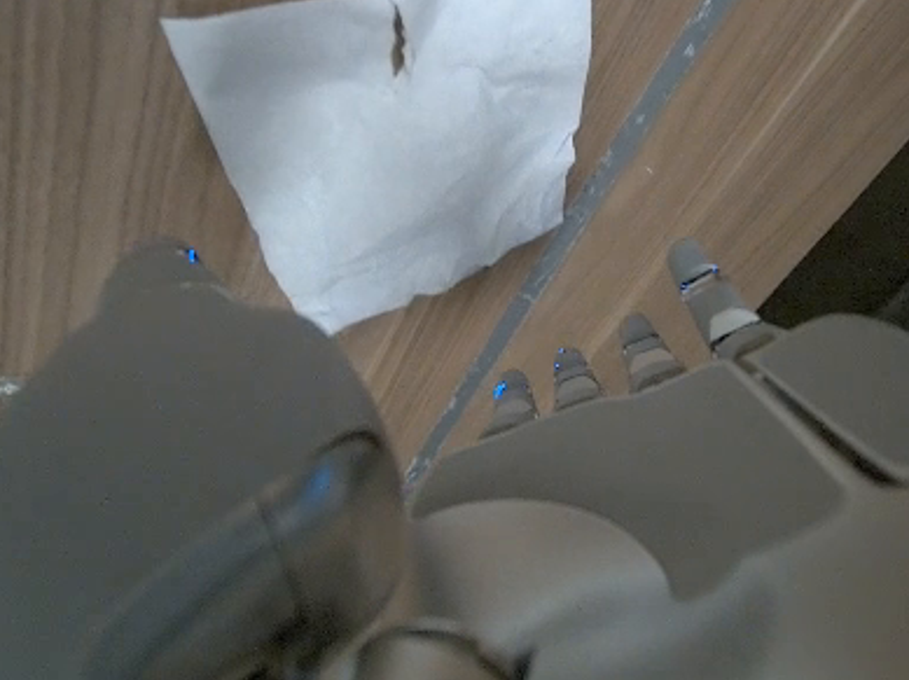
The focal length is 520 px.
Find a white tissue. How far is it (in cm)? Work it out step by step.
Position in the image: (393, 167)
Edges: (232, 181), (585, 73)
Size in pixels = √((585 - 232)² + (181 - 73)²) = 369 px
Actual size ≈ 15.4 cm
Depth = focal length · actual size / size in pixels = 520 · 15.4 / 369 = 21.7 cm
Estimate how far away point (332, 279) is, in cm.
23.9
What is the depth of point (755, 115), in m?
0.307
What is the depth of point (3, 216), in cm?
17.4
